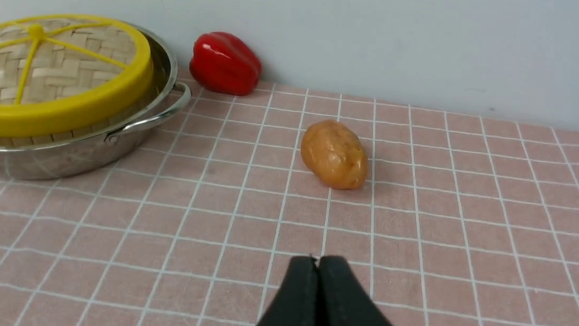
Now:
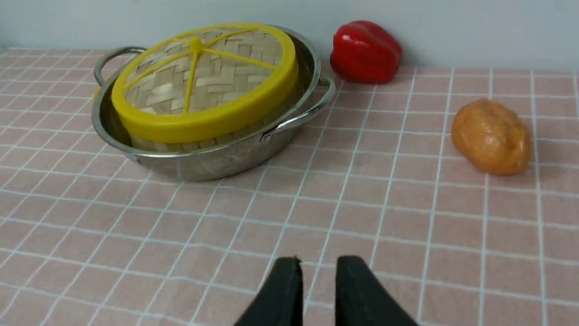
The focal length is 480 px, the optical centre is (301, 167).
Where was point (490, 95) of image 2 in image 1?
[339, 117]
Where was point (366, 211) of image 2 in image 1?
[215, 219]
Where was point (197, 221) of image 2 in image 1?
[26, 224]
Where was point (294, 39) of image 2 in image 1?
[151, 40]
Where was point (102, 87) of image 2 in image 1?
out of view
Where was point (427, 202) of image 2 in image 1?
[275, 212]
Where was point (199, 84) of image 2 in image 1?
[36, 75]
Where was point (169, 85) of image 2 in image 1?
[0, 72]
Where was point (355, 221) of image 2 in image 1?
[203, 229]
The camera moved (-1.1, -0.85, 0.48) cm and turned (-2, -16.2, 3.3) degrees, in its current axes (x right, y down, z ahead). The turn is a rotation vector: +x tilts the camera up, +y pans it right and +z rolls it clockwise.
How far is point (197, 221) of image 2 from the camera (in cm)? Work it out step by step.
Match in image 1: (26, 224)
Lens distortion: small
Corrected for the turn = (26, 224) rotated by (2, 16.2, -3.3) degrees = (188, 212)
Shift in x = 188 - 197 = -9 px, too small to triangulate
Depth by eye ≈ 51.9 cm
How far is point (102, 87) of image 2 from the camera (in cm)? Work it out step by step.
Match in image 1: out of view, so can't triangulate
Depth by eye ≈ 62.4 cm
